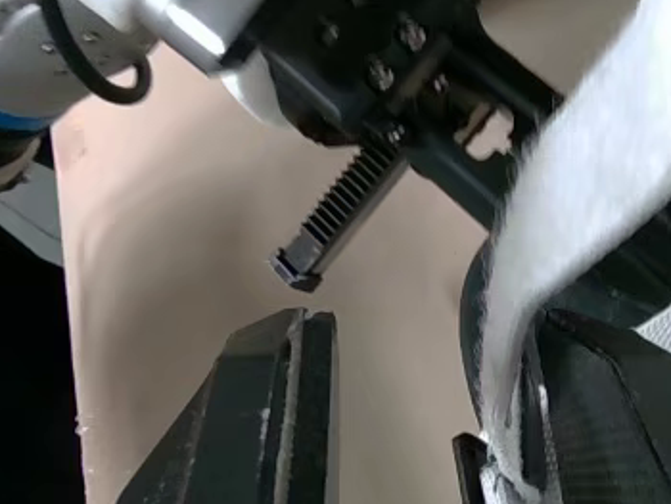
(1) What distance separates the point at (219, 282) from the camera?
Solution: Approximately 28.9 centimetres.
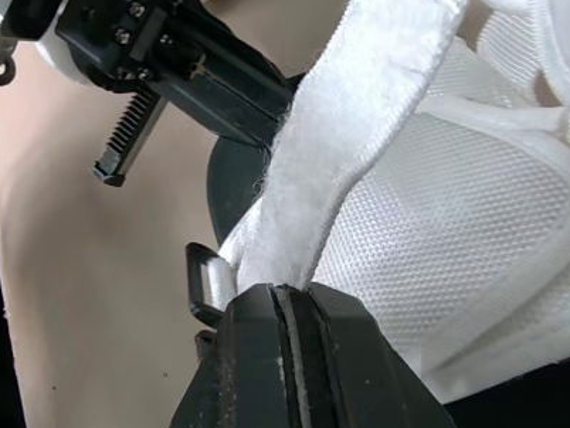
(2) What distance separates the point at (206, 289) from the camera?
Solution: Approximately 14.5 centimetres.
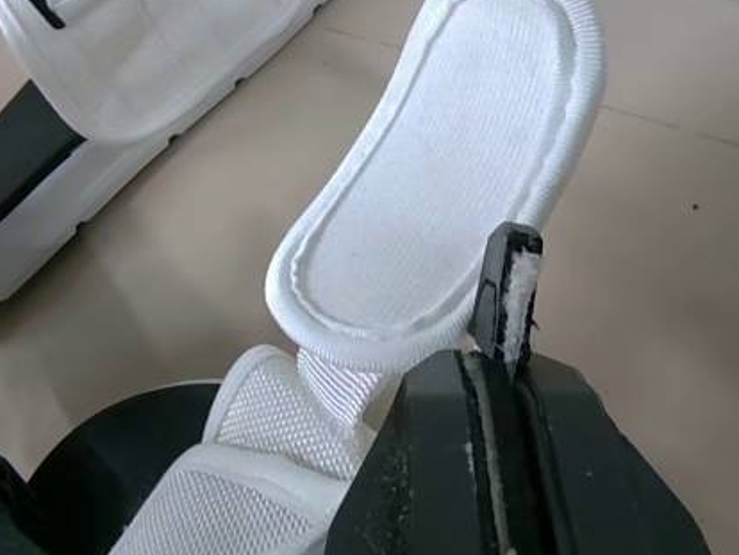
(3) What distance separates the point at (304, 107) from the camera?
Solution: Approximately 25.8 centimetres.
